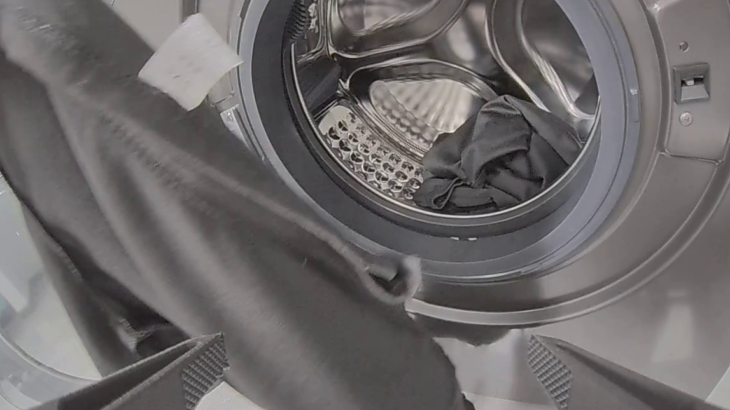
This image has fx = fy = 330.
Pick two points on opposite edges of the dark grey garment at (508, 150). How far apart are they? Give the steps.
Actual size ~ 18.8 cm
Edges: (428, 209), (556, 116)
Size in the image = sqrt((556 - 428)**2 + (209 - 116)**2) = 158 px
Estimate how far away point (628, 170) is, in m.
0.179
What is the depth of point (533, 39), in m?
0.411
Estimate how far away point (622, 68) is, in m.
0.150
